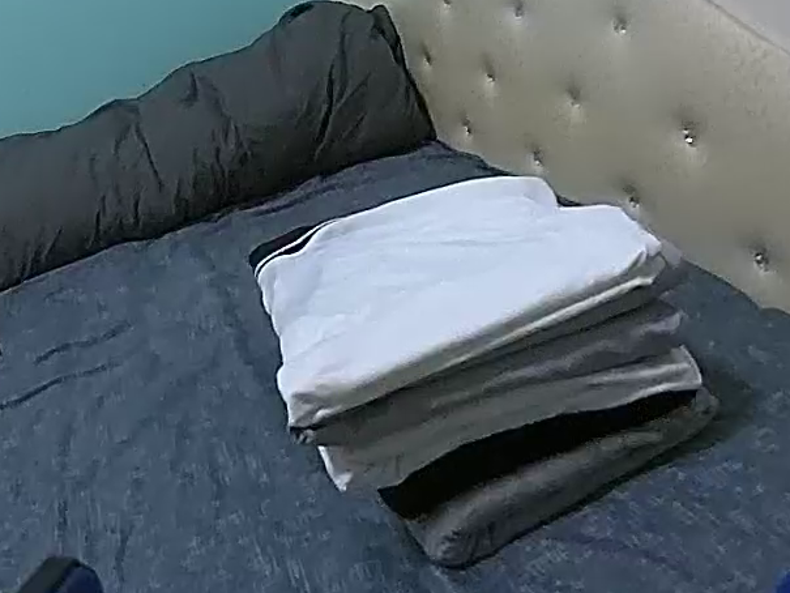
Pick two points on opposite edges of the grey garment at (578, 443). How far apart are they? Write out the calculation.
Real span ≈ 18.9 cm
Edges: (412, 536), (670, 393)
Span in pixels = √((670 − 412)² + (536 − 393)²) = 295 px
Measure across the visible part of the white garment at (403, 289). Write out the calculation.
Real span ≈ 22.9 cm
Edges: (279, 339), (612, 207)
Span in pixels = √((612 − 279)² + (339 − 207)²) = 358 px
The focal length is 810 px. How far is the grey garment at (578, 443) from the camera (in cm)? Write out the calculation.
Distance from the camera = focal length × real span ÷ span in pixels = 810 × 18.9 ÷ 295 = 51.9 cm
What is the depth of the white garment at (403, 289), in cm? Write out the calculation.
Distance from the camera = focal length × real span ÷ span in pixels = 810 × 22.9 ÷ 358 = 51.8 cm
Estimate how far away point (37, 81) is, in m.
1.22
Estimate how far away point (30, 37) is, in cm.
118.0
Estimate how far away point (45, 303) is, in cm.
99.4
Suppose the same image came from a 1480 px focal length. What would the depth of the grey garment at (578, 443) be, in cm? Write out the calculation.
Distance from the camera = focal length × real span ÷ span in pixels = 1480 × 18.9 ÷ 295 = 94.8 cm
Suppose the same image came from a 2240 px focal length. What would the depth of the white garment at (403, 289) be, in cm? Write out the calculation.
Distance from the camera = focal length × real span ÷ span in pixels = 2240 × 22.9 ÷ 358 = 143.3 cm
